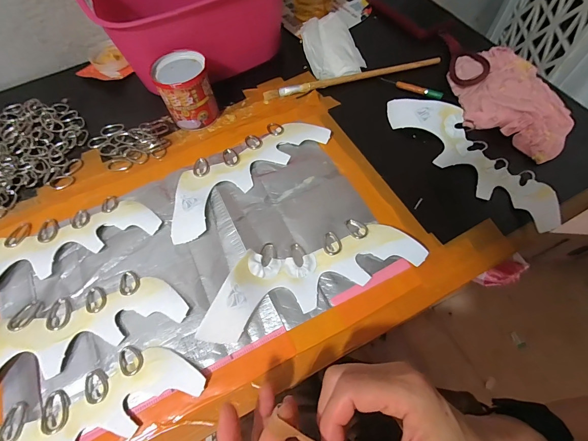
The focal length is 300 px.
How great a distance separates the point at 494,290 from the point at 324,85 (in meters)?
0.917

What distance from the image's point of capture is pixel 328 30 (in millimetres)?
488

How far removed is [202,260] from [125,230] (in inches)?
3.94

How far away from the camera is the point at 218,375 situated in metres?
0.279

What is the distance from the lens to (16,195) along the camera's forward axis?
39.0 cm

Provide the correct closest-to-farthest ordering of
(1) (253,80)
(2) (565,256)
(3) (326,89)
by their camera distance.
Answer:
(3) (326,89) < (1) (253,80) < (2) (565,256)

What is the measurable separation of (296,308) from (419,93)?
345 millimetres

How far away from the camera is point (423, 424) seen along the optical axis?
184 millimetres

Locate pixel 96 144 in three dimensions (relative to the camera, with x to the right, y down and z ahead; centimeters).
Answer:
(-28.0, -10.8, 42.7)

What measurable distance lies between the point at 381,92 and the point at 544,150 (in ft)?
0.714

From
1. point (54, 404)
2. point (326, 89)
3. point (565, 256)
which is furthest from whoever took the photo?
point (565, 256)

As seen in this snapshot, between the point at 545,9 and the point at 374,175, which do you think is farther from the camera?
the point at 545,9

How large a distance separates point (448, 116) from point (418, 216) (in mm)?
151

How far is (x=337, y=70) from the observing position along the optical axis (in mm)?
460

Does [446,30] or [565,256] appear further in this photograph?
[565,256]

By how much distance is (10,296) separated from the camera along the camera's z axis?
32.5cm

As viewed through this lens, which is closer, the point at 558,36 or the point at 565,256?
the point at 558,36

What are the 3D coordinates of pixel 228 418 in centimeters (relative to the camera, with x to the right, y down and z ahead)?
(-4.5, 13.6, 20.7)

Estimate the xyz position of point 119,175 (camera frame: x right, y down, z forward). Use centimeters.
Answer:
(-23.1, -5.9, 39.9)

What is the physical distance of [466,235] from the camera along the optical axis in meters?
0.339

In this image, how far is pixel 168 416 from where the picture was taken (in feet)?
0.865

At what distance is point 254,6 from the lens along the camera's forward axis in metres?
0.409

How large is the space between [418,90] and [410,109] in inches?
2.18
